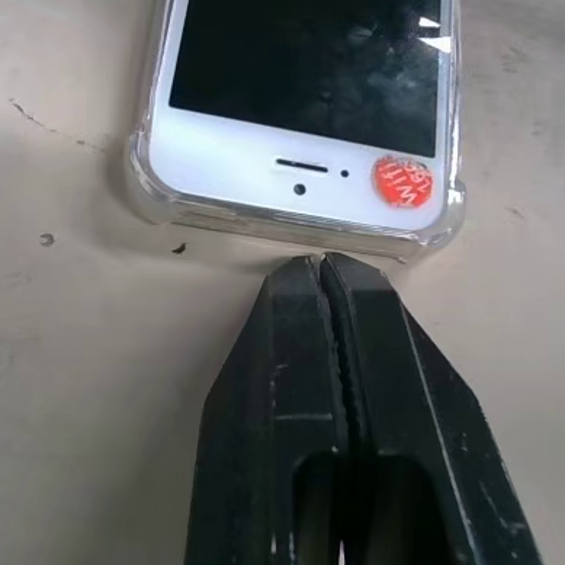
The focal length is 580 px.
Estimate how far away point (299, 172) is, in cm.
10.0
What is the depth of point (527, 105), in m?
0.127
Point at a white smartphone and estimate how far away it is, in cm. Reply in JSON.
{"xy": [304, 37], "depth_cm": 10.7}
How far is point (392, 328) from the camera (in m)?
0.072
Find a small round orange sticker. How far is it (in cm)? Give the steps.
Pixel: (398, 180)
Endpoints: (373, 178), (433, 188)
Span in pixels = sqrt((433 - 373)^2 + (188 - 178)^2) = 61 px
Physical span: about 1.2 cm
Depth = focal length * physical span / span in pixels = 580 * 1.2 / 61 = 11.4 cm
